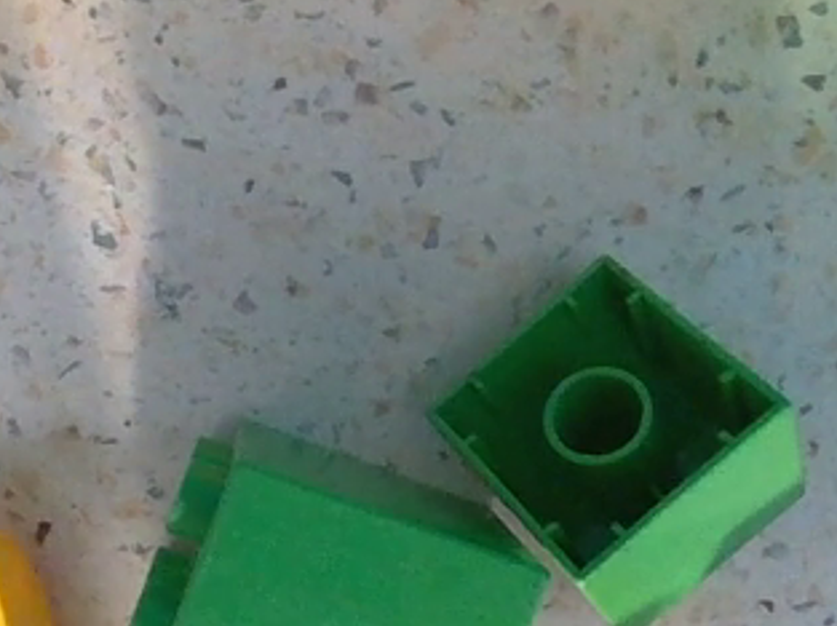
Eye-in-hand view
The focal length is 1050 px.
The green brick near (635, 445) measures 3.9 cm across.
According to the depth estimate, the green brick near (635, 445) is 12.4 cm from the camera.
